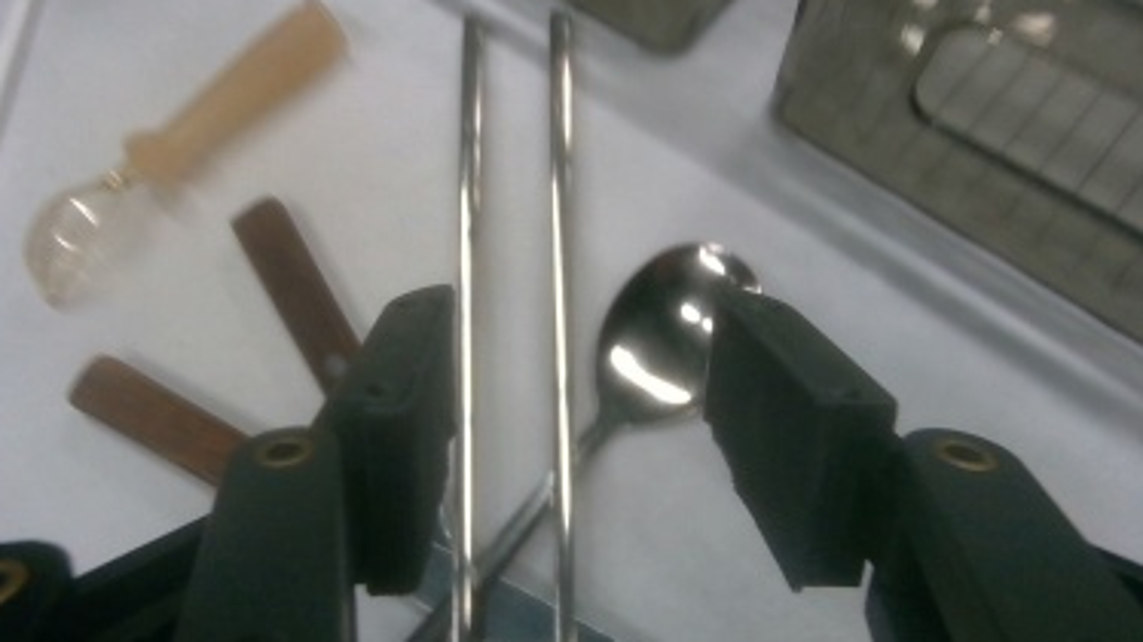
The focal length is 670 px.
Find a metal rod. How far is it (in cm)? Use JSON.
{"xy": [560, 22], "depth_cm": 22.2}
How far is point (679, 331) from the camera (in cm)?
16.6
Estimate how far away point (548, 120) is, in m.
0.210
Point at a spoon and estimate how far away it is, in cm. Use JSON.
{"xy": [301, 44], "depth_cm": 21.6}
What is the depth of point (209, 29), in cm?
24.3
